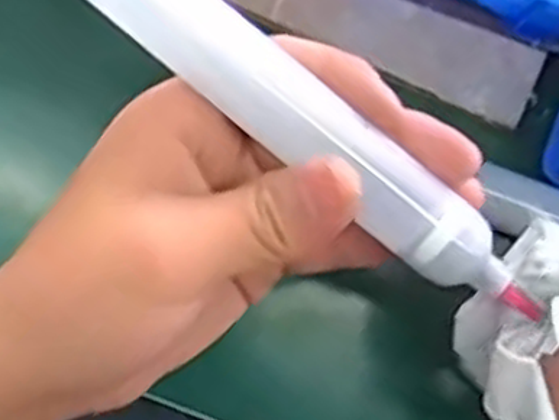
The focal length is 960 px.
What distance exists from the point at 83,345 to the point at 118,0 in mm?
107

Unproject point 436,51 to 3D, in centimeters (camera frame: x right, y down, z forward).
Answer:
(6.8, -6.9, 41.6)

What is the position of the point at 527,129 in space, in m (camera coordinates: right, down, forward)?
(0.109, -0.036, 0.425)

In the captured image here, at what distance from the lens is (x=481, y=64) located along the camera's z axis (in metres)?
0.42

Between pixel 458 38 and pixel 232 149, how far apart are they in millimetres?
155

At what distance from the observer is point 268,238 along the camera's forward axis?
0.28m

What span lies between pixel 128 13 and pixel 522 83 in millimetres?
194

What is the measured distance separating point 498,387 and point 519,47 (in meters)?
0.18

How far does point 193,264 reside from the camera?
277 millimetres

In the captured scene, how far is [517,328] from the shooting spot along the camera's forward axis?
0.957ft

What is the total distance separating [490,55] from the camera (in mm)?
417

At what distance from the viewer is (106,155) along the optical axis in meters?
0.30

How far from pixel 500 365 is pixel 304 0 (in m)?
0.20

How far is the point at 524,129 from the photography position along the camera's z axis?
0.42m

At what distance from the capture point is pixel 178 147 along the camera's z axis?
0.972 ft

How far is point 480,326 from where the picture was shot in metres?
0.31

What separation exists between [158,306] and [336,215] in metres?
0.06

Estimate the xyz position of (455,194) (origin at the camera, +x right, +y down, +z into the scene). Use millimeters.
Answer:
(51, -5, 282)
